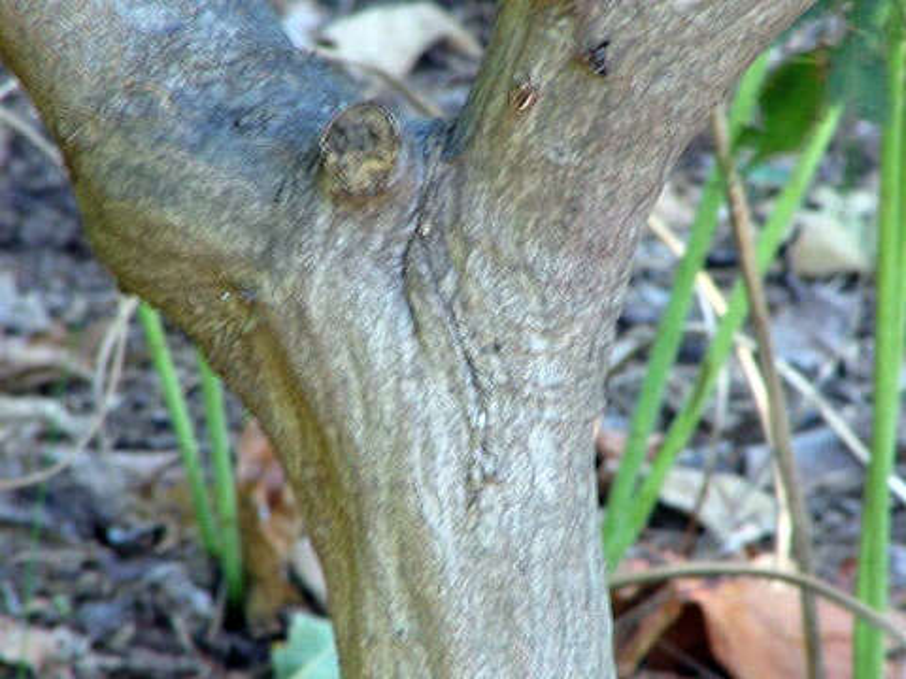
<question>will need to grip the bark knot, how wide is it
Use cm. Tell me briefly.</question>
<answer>I'd say 2.2 centimeters.</answer>
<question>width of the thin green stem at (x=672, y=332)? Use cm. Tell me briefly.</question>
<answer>I'd say 0.8 centimeters.</answer>
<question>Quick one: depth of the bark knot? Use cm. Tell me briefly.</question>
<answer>Depth: 57.9 centimeters.</answer>
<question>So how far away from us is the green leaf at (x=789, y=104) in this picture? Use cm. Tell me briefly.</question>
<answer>The depth is 72.1 centimeters.</answer>
